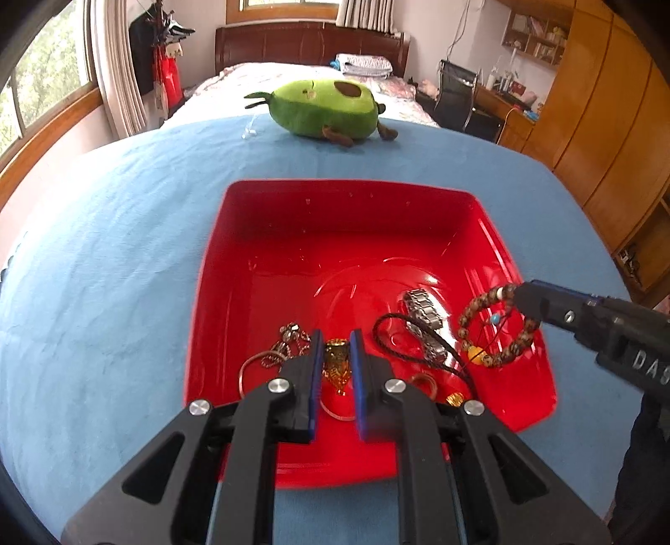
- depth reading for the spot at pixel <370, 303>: 23.1 cm.
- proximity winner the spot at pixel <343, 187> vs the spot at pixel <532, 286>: The spot at pixel <532, 286>.
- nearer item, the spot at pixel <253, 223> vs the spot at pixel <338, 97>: The spot at pixel <253, 223>.
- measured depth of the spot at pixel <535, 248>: 30.7 cm.
